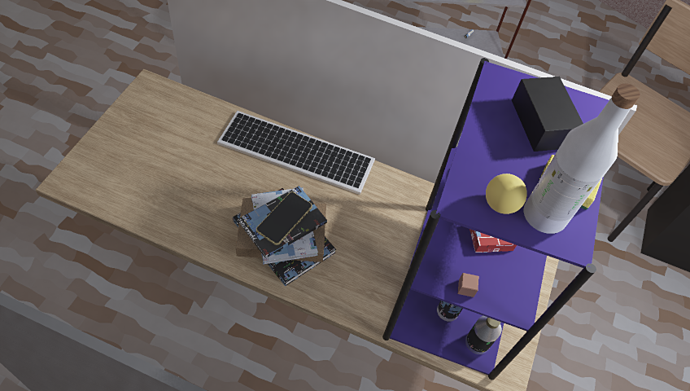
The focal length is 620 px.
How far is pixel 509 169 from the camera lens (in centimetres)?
110.6

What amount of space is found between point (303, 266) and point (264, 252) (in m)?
0.12

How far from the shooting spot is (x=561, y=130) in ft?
3.58

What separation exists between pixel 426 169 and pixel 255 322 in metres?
0.89

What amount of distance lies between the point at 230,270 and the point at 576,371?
1.49 metres

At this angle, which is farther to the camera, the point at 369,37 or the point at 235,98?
the point at 235,98

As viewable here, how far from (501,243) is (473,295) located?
0.428 feet

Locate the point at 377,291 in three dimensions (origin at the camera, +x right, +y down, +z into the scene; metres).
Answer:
(0.083, 0.241, 1.563)

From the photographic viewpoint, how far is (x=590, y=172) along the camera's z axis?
893 millimetres

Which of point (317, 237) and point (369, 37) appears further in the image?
point (369, 37)

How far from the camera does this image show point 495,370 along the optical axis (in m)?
1.42

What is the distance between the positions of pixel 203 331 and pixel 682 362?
1848 millimetres

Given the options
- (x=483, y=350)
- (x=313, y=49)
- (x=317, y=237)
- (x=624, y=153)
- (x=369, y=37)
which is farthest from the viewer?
(x=624, y=153)

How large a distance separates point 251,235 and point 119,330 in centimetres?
105.1

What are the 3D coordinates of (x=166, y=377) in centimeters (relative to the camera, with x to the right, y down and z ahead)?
(-32.4, 32.9, 112.3)

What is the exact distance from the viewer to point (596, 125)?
0.86 metres

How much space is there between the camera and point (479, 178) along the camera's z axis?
3.566ft

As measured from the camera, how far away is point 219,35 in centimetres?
193.4

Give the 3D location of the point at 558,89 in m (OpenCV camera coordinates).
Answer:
(0.394, -0.196, 1.145)

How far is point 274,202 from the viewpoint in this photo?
1.57m

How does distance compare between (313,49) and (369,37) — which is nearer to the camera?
(369,37)

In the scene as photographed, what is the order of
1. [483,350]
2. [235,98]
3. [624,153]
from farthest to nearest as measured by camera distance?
[624,153]
[235,98]
[483,350]

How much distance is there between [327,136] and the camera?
210.3 centimetres
